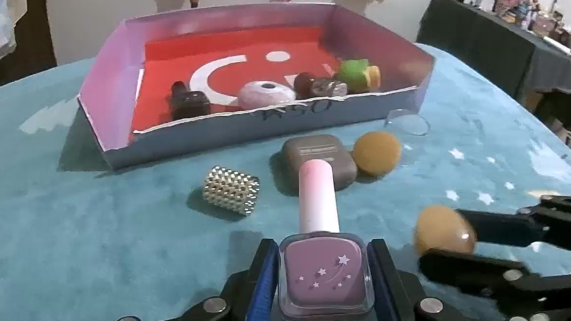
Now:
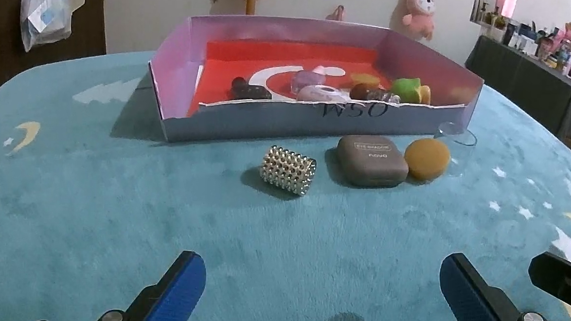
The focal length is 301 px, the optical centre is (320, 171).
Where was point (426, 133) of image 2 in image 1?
[378, 118]
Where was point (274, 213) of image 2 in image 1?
[223, 238]
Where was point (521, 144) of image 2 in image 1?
[480, 115]
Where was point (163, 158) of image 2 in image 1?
[110, 190]
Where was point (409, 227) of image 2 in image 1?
[361, 234]
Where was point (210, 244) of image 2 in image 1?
[166, 281]
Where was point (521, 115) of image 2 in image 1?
[479, 80]
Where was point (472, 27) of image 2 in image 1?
out of view
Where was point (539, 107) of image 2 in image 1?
[499, 63]
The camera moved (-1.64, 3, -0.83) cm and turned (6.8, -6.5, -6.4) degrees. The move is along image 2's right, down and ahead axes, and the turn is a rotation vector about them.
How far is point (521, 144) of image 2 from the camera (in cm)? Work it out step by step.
Same point in image 1: (480, 115)
Lens distortion: too large to triangulate
Depth ≈ 33.3 cm
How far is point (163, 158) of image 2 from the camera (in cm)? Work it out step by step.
Same point in image 1: (110, 190)
Lens distortion: too large to triangulate
Depth ≈ 20.5 cm
